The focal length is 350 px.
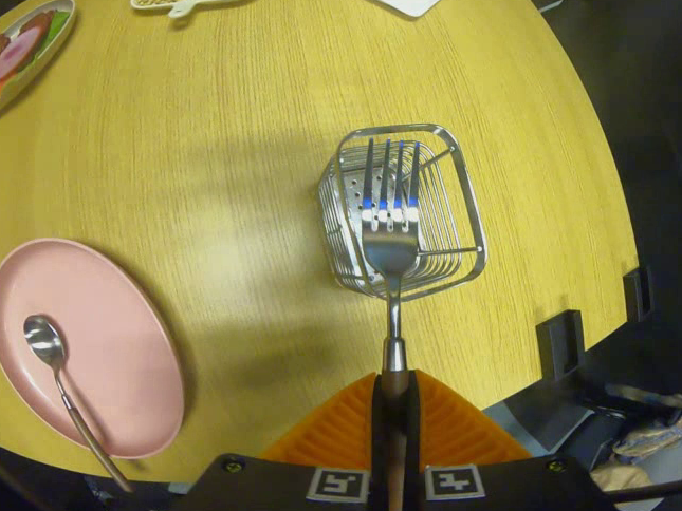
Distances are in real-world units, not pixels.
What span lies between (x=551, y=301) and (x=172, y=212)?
1.264ft

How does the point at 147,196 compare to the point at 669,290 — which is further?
the point at 669,290

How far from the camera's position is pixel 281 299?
0.269 m

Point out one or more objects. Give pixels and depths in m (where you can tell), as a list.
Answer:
- fork [390,242]: 0.143 m
- pink plate [126,344]: 0.230 m
- wire cutlery holder [454,213]
- spoon [45,339]

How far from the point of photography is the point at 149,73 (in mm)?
260

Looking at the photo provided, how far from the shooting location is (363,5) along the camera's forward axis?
12.37 inches

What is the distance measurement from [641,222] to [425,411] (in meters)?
0.821

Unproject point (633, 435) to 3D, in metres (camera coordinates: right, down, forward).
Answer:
(0.834, 0.653, 0.614)

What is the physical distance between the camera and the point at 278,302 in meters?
0.268

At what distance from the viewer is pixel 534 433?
1.117m

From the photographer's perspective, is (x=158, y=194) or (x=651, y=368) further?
(x=651, y=368)

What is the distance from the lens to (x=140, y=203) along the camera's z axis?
0.252 m

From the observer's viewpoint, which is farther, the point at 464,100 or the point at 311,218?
the point at 464,100

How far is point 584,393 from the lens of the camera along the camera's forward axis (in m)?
0.948

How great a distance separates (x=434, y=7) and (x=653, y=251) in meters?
0.758

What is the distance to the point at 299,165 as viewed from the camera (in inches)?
11.11

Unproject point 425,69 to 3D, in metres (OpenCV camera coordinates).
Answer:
(0.084, -0.234, 0.320)

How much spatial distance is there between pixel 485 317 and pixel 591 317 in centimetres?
17.3
